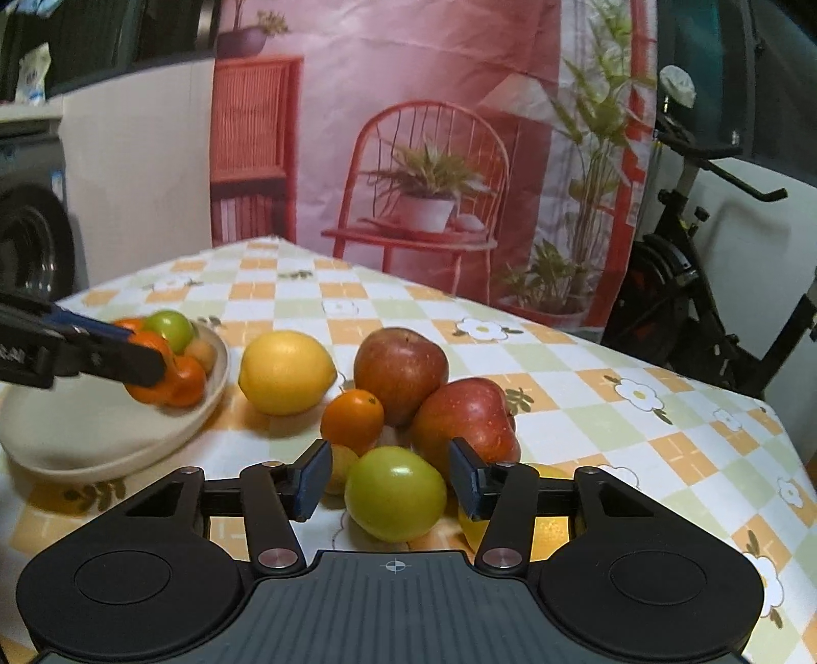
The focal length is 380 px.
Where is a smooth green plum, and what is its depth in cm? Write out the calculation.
Position in the image: (396, 499)
Edges: (343, 494), (447, 494)
Size in pixels = 447 - 343 = 104 px
Actual size: about 4.7 cm
Distance from the camera = focal length * actual size / size in pixels = 380 * 4.7 / 104 = 17.2 cm
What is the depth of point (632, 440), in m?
0.253
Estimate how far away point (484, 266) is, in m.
1.005
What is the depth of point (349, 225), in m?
0.881
